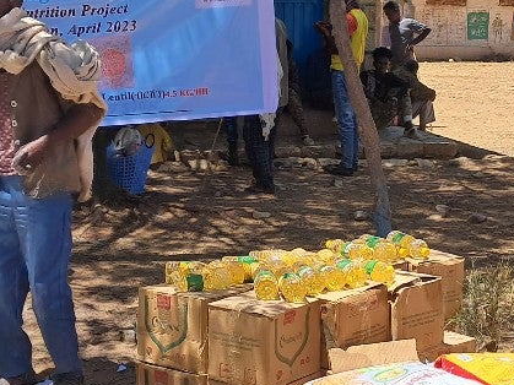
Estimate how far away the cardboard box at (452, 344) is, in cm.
461.3
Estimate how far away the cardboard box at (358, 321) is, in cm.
407.8
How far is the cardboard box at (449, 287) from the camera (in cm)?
468.8
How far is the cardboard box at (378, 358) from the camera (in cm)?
380.3
